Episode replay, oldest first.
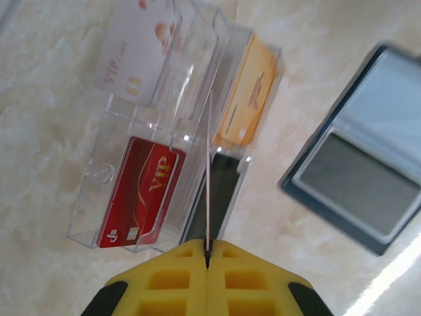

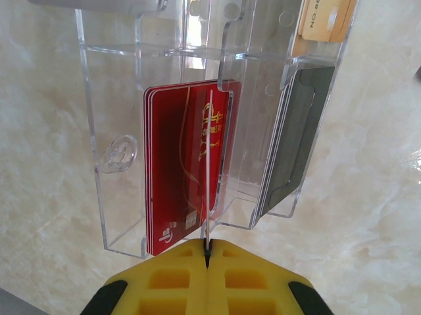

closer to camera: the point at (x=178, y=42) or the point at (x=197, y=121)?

The point at (x=197, y=121).

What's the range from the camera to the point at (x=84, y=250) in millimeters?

~313 millimetres.

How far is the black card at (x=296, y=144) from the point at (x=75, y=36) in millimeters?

~182 millimetres.

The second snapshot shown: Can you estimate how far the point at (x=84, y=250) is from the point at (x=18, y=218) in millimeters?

~98 millimetres.

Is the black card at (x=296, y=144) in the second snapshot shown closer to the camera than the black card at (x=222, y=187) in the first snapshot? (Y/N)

Y.

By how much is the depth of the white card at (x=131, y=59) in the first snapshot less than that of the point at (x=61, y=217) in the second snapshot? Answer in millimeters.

115 millimetres.

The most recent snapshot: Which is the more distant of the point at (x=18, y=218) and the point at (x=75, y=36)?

The point at (x=18, y=218).

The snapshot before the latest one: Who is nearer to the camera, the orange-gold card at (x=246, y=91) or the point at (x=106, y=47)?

The point at (x=106, y=47).

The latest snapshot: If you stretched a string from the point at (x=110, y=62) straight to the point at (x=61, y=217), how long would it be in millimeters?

~199 millimetres.

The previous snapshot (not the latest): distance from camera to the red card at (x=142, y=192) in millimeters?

~201 millimetres.

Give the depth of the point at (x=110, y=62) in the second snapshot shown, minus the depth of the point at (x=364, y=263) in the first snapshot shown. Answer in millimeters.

-32 millimetres.

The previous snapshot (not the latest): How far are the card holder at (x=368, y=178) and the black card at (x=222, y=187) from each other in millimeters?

~126 millimetres.

